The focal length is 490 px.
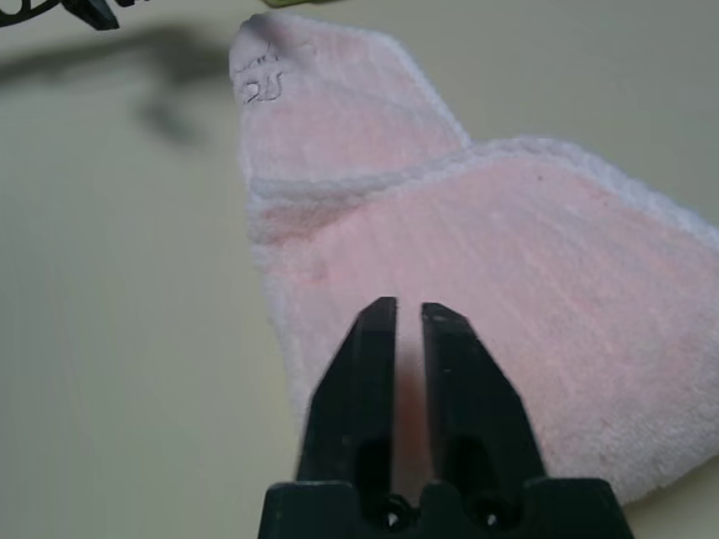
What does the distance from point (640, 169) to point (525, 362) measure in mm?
176

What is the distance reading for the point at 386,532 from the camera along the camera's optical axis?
0.06 m

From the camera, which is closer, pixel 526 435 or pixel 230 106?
pixel 526 435

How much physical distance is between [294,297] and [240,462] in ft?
0.19

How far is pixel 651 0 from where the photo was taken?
1.427 feet

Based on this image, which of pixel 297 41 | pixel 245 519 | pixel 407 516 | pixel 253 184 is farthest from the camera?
pixel 297 41

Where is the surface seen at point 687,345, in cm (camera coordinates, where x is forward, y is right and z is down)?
(13.7, 9.3, 2.2)

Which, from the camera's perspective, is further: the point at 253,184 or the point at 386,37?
the point at 386,37

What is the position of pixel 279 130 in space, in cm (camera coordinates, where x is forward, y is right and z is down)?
(26.1, -4.2, -7.4)

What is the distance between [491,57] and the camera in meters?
0.35

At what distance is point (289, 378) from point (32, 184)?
19.8cm

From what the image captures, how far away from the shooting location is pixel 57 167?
271 millimetres

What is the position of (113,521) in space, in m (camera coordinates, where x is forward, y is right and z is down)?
(0.141, -0.073, 0.074)

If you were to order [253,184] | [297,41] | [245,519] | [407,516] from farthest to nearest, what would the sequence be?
[297,41] → [253,184] → [245,519] → [407,516]

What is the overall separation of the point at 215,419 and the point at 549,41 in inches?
14.40

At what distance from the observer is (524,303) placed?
0.505ft

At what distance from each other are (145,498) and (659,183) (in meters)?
0.27

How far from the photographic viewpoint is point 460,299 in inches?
6.22

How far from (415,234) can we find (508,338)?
0.06 metres

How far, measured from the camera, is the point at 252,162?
0.25m

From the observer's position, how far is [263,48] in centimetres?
30.5

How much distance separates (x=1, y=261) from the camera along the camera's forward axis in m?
0.22
